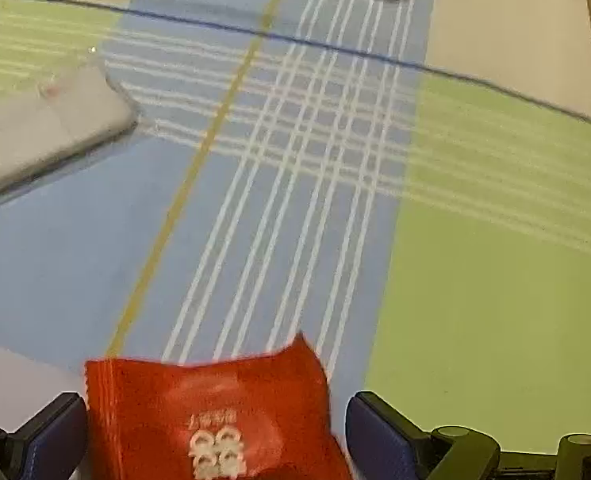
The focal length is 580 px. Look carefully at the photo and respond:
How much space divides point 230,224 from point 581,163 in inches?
5.97

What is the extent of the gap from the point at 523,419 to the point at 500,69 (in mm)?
162

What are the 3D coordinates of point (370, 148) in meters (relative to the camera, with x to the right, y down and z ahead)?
(0.029, -0.035, 0.225)

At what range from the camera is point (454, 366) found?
17.9 cm

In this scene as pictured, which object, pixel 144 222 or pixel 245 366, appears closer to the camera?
pixel 245 366

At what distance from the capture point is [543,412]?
0.567 ft

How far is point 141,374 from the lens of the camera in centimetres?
15.4

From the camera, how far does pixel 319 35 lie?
0.26m

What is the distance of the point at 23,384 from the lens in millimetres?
162

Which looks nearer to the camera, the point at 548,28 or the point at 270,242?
the point at 270,242

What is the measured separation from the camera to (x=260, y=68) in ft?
0.80

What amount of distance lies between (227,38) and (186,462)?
0.606 feet

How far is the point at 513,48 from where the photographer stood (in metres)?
0.27

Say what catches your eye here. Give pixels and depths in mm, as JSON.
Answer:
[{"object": "red candy packet", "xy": [216, 438], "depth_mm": 149}]

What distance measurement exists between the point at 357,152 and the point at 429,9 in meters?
0.11

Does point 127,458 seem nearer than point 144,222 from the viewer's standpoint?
Yes

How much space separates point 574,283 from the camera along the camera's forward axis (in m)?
0.20

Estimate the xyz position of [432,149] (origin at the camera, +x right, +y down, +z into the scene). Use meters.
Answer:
(0.054, -0.035, 0.228)
